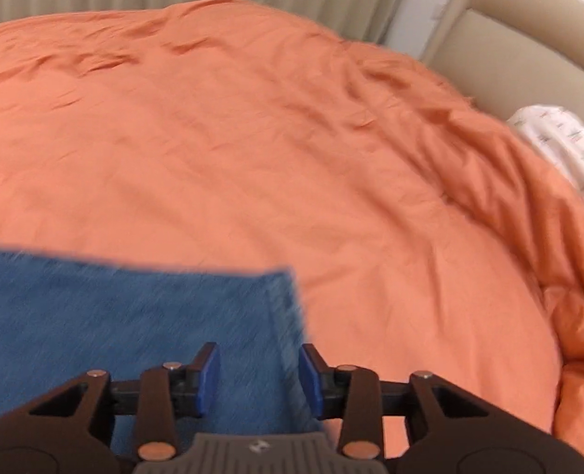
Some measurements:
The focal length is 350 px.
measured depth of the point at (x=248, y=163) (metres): 0.370
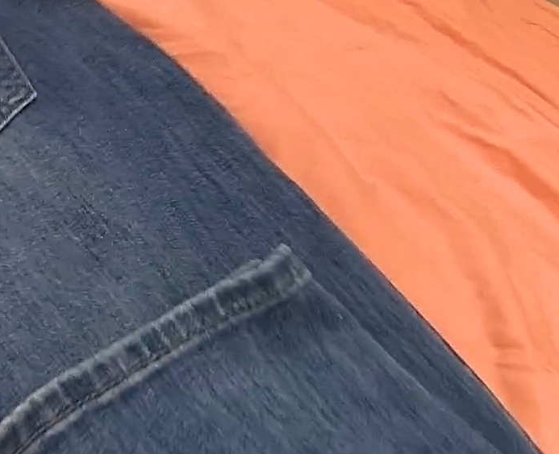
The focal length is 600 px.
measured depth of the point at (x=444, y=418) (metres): 0.261
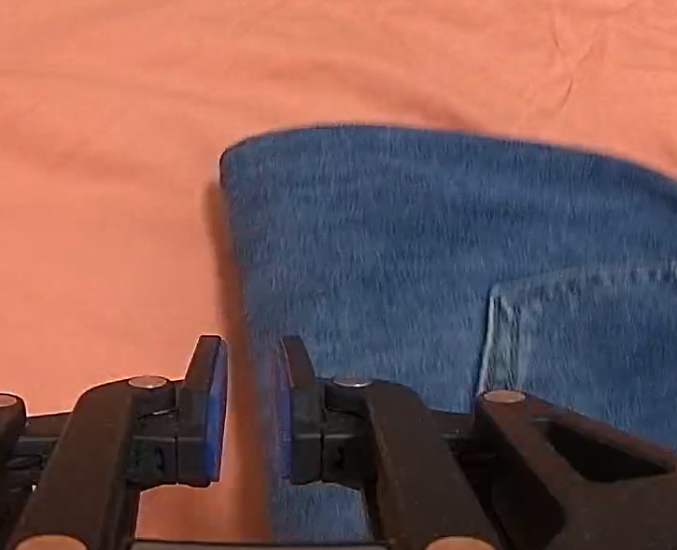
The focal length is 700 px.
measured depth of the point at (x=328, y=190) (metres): 0.258
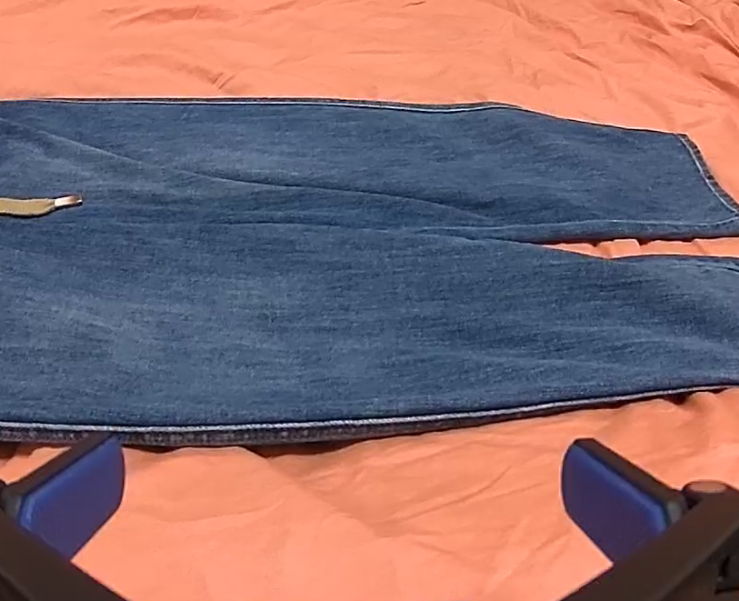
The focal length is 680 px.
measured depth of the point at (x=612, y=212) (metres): 0.588
